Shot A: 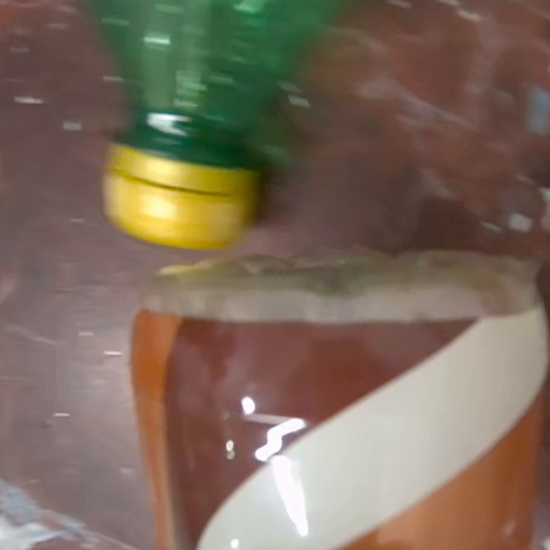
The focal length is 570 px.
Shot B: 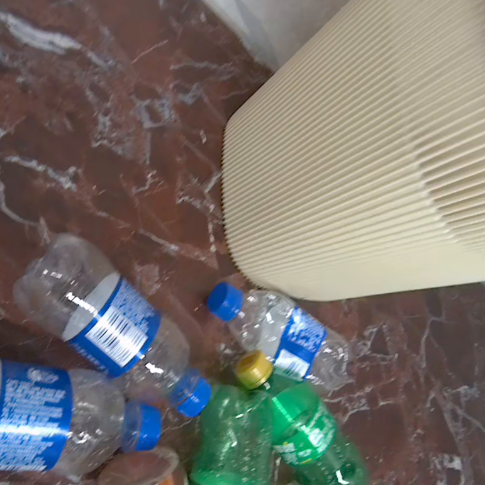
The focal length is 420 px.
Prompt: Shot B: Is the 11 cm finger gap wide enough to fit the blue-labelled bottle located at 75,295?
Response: Yes.

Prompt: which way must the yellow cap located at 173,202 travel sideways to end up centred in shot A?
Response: right

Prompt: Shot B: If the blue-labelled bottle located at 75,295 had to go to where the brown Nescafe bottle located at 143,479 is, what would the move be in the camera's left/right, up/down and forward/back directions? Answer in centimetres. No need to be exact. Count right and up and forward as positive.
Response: [4, -11, 0]

